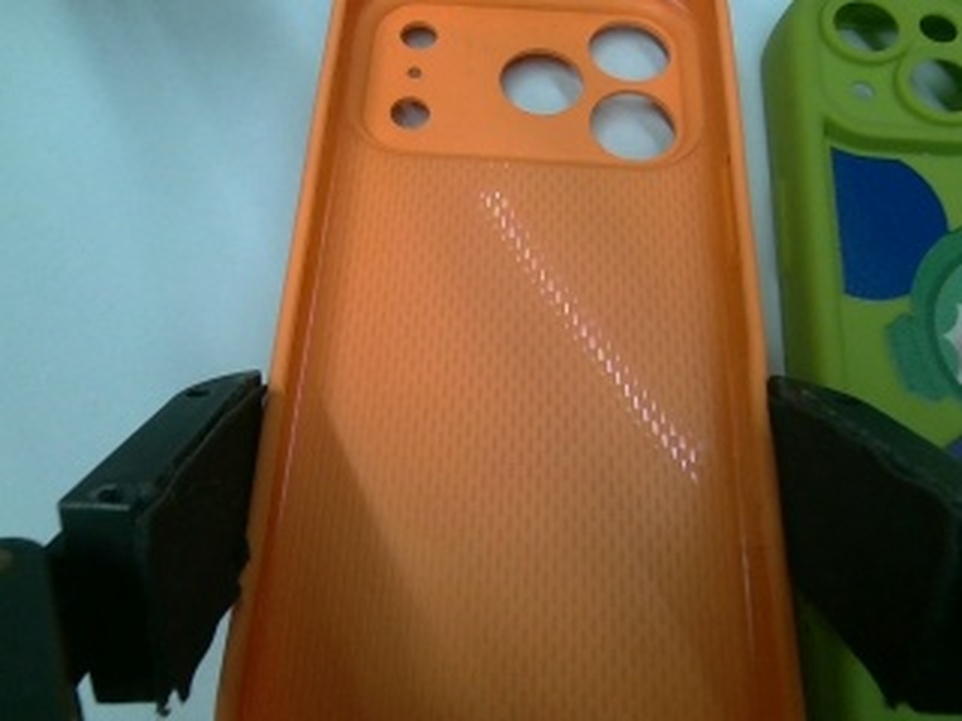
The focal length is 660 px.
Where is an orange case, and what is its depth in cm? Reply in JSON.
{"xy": [518, 566], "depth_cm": 8.5}
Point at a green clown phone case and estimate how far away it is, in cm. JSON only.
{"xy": [924, 88], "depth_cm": 12.2}
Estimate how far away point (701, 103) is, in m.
0.114
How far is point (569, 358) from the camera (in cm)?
9.5
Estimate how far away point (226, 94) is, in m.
0.138
